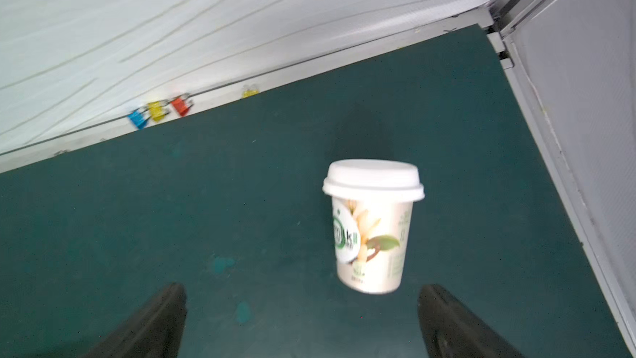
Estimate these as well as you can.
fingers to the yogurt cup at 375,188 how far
approx. 89 mm
